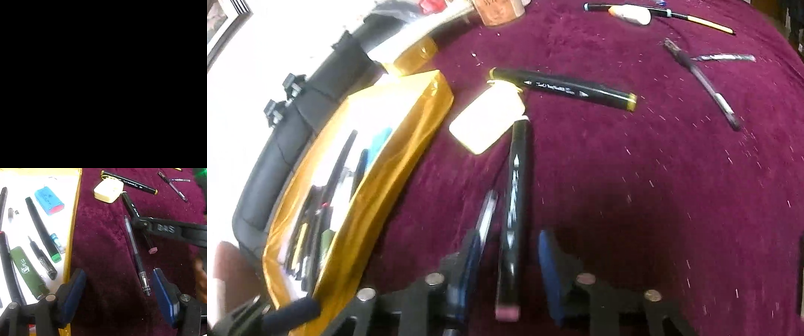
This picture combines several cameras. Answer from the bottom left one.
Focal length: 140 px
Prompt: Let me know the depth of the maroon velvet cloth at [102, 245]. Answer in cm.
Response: 20.9 cm.

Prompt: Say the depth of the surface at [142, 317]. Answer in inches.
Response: 6.5 in.

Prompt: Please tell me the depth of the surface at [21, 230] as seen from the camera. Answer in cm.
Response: 18.8 cm.

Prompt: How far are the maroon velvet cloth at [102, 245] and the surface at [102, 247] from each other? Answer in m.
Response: 0.004 m.

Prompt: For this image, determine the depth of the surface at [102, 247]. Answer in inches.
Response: 8.2 in.

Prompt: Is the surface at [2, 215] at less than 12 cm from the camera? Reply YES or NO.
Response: NO.

